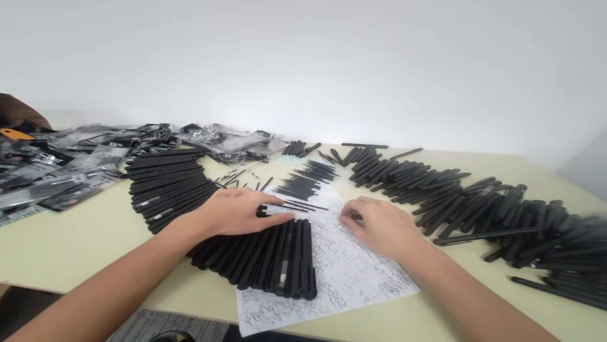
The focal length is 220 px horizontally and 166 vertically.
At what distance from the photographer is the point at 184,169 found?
47.6 centimetres

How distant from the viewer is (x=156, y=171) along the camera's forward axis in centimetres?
45.7

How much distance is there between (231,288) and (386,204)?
0.243m

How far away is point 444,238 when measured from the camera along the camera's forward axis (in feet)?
1.099

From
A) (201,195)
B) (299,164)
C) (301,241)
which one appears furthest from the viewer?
(299,164)

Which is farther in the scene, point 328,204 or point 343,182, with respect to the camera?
point 343,182

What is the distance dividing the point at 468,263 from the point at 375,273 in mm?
134

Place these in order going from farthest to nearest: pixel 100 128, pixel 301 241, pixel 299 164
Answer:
pixel 100 128, pixel 299 164, pixel 301 241

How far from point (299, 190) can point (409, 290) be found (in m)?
0.266

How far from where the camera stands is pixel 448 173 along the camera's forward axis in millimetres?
514

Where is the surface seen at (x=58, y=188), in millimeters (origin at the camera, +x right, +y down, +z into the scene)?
(-484, 46, 389)

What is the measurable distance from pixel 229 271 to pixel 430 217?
1.082ft

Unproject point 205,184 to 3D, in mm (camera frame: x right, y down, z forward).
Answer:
(-202, 36, 429)

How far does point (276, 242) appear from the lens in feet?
0.972

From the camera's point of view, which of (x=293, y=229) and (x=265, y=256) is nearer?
(x=265, y=256)

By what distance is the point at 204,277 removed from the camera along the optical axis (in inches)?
9.96

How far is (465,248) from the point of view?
32.5cm

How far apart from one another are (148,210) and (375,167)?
481 millimetres

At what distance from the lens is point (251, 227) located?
0.911ft

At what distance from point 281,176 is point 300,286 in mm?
306

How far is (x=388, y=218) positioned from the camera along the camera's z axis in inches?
11.13

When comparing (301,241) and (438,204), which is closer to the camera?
(301,241)

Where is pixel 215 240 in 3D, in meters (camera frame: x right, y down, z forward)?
(-0.127, 0.133, 0.297)
